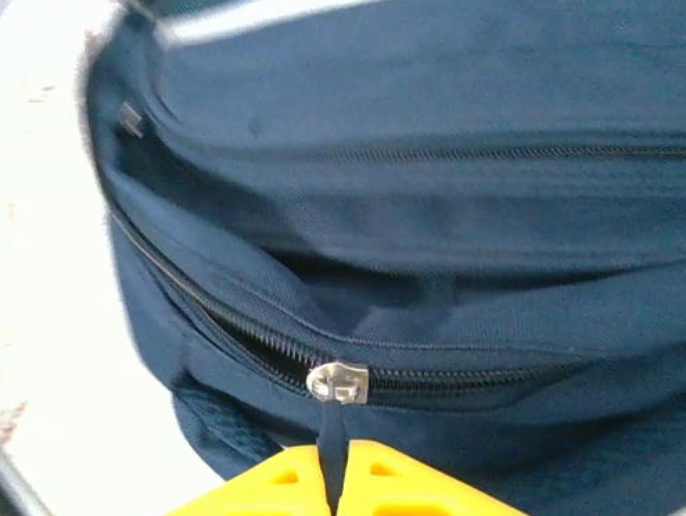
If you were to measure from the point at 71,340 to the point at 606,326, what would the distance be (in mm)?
313

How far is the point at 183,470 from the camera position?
29.3cm

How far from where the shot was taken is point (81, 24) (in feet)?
1.427

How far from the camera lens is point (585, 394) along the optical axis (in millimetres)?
166

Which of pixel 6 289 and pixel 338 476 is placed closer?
pixel 338 476

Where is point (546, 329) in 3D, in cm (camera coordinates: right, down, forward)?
(5.8, 2.0, 15.6)

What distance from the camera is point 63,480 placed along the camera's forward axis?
313 mm

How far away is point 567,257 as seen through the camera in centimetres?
16.5

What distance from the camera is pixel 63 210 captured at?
1.241 feet

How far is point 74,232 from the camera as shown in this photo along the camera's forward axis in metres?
0.368

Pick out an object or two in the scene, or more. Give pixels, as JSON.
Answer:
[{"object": "silver slider", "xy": [337, 382]}]

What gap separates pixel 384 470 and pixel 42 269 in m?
0.358

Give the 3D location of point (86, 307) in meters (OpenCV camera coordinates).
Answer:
(-0.167, 0.032, 0.345)

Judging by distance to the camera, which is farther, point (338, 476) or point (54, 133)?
point (54, 133)

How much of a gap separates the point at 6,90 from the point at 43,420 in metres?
0.280

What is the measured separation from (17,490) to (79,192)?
19.8cm

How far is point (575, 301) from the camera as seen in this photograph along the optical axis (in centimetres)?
15.8
